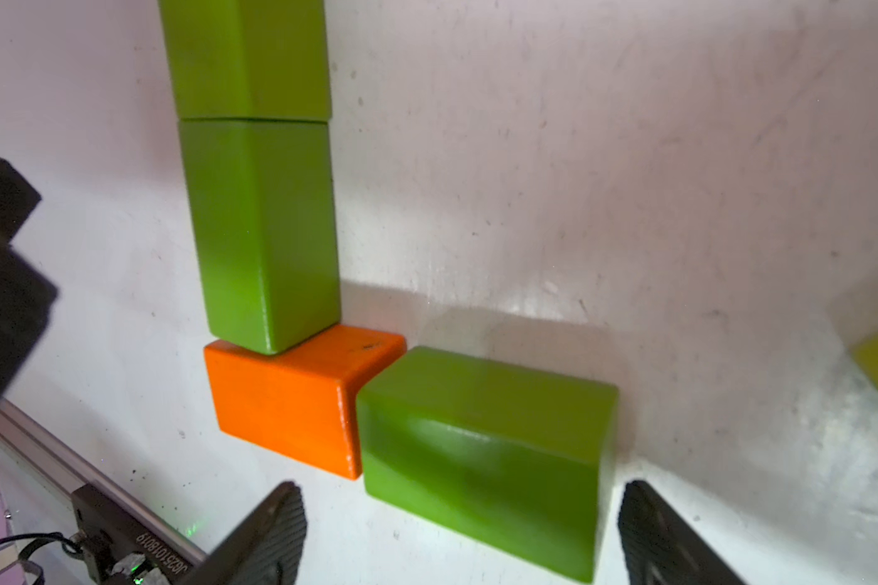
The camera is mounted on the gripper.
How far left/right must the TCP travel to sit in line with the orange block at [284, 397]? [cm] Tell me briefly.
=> Roughly 5.6 cm to the left for the orange block at [284, 397].
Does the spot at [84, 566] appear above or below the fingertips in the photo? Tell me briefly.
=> In the photo, the spot at [84, 566] is below the fingertips.
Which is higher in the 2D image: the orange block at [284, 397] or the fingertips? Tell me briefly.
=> In the 2D image, the orange block at [284, 397] appears higher than the fingertips.
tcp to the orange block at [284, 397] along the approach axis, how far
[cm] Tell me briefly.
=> 3.3 cm from the fingertips.
